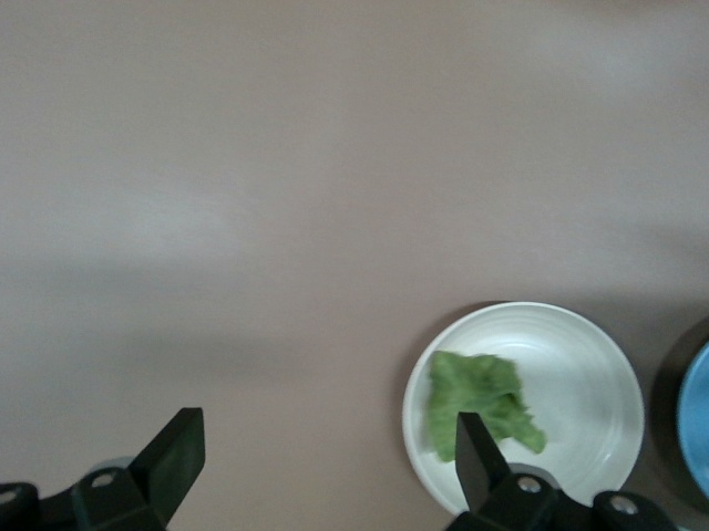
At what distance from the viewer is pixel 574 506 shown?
0.104 m

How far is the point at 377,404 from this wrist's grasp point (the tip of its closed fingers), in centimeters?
23.3

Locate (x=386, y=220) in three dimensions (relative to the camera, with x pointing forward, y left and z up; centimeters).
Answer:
(38.7, -2.5, 4.5)

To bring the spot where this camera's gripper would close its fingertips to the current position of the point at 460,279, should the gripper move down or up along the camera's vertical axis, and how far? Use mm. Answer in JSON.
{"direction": "up", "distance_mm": 54}

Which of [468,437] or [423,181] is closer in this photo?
[468,437]

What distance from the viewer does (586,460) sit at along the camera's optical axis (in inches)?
14.44

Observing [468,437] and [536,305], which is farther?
[536,305]

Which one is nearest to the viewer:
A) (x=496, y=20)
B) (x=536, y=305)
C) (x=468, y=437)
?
(x=468, y=437)

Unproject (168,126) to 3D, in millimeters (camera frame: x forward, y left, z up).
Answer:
(395, 175, 133)

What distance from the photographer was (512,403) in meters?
0.354

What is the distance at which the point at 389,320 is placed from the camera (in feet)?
1.271

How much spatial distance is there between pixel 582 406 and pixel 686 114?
27.1 centimetres

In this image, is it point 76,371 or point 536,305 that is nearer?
point 536,305

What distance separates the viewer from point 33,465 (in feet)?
1.320

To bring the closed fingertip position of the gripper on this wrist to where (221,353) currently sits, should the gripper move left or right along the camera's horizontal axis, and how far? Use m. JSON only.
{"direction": "left", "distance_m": 0.116}

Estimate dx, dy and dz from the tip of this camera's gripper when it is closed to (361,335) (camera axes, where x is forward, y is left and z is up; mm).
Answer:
(224, -14, 3)

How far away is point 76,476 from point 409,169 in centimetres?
42.2

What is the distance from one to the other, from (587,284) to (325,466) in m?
0.287

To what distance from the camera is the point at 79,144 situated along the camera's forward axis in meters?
0.398

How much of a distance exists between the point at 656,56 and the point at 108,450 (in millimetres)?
612

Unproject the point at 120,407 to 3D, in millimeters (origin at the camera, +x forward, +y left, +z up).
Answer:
(399, 223, -129)

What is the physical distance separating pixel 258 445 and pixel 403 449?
133 millimetres

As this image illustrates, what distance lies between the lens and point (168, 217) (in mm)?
395

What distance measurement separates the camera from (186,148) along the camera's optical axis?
1.293 feet

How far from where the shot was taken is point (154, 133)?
395 mm

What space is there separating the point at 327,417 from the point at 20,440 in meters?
0.293

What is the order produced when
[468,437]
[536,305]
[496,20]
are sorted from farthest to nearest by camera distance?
[496,20]
[536,305]
[468,437]
